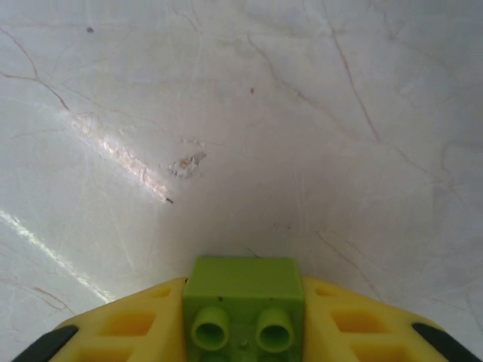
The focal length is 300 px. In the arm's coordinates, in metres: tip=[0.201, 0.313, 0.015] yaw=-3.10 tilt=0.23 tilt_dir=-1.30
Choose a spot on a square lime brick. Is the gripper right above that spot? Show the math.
Square lime brick: at (244, 302)
Spot straight below the gripper: (242, 293)
Gap right in the picture: about 0.001 m
Gap up in the picture: about 0.008 m, ignoring height (the point only appears below the landing spot because of the viewpoint)
Picture right, in the arm's axes = (cos(yaw), sin(yaw)) = (cos(-3.10), sin(-3.10)) = (-0.999, -0.042)
Picture up, in the arm's axes = (-sin(yaw), cos(yaw)) = (0.042, -0.999)
Move = gap right * picture right + gap up * picture up = 0.001 * (-0.999, -0.042) + 0.008 * (0.042, -0.999) = (-0.001, -0.008) m
Target = tip + move = (0.201, 0.313) + (-0.001, -0.008) = (0.200, 0.305) m
Distance to move = sqrt((-0.001)^2 + (-0.008)^2) = 0.008 m
Lined up (within 0.02 m)? 0.008 < 0.02, so yes
